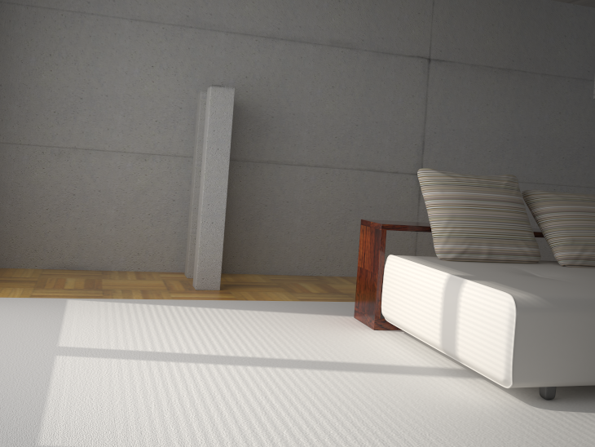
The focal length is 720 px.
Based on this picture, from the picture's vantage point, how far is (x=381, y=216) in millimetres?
7418

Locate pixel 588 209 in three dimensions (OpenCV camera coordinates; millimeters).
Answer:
(2078, -99, 5049)

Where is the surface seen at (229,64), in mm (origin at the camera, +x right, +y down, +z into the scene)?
(-652, -1528, 6864)

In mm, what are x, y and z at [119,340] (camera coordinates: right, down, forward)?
(-1003, 656, 4212)

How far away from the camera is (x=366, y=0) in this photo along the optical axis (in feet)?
23.5

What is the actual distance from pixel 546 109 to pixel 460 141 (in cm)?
114

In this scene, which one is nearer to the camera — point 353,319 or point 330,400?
point 330,400

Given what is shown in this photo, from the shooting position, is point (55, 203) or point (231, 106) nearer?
point (231, 106)

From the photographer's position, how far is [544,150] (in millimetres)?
7865

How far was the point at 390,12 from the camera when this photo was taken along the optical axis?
7.24 m

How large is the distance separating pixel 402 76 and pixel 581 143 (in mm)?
2330

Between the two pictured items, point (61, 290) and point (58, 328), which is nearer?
point (58, 328)

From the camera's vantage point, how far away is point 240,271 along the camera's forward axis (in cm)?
708

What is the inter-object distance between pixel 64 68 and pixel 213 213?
1965mm

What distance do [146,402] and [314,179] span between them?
14.0ft

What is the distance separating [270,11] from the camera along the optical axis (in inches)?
273

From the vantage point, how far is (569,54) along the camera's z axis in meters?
7.85

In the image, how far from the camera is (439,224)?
473cm

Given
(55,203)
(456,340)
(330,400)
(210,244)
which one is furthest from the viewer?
(55,203)

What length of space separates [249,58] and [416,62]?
1778 mm

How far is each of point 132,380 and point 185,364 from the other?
1.25ft

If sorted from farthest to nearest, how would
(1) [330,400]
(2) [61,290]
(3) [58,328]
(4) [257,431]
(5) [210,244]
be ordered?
(5) [210,244] → (2) [61,290] → (3) [58,328] → (1) [330,400] → (4) [257,431]

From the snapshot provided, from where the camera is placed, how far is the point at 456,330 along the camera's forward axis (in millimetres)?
3836
